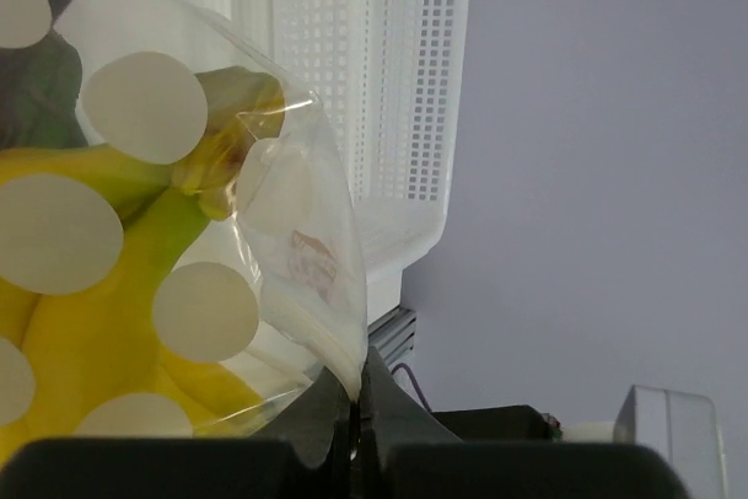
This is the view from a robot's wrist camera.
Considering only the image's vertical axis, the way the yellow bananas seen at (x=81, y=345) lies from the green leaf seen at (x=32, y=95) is down.
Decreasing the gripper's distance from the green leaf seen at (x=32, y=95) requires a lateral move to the left.
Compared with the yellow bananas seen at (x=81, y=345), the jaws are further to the right in the image.
